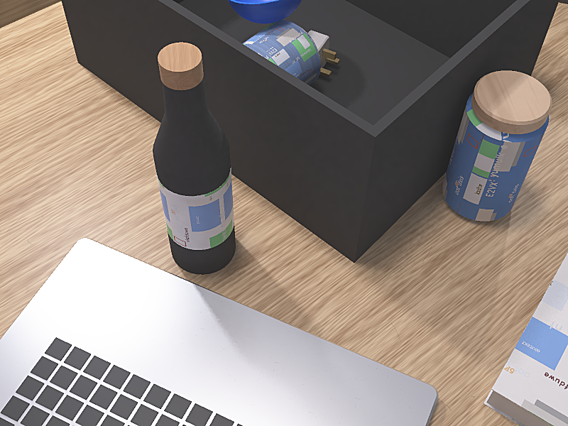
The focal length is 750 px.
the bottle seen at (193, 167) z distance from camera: 56.2 centimeters.
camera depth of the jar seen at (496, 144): 62.8 centimeters.
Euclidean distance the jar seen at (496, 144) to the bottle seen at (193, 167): 25.7 centimeters.
